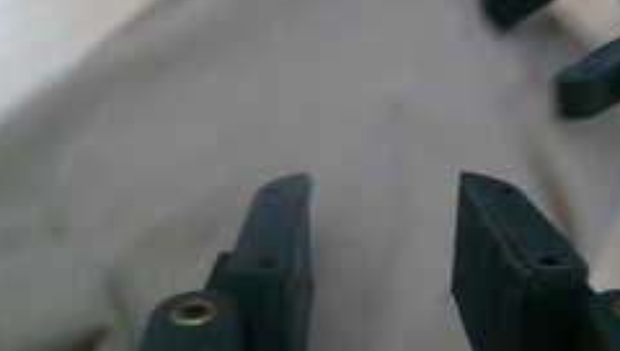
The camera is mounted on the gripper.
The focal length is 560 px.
From the lens, the spot at (269, 6) is about 10.0 in away.
From the lens, the spot at (450, 125) is about 9.4 in away.
From the lens, the spot at (262, 329) is about 2.9 in away.
From the lens, the spot at (590, 259) is about 9.0 in away.
From the lens, the spot at (91, 3) is about 9.6 in away.
From the lens, the spot at (192, 40) is about 9.1 in away.
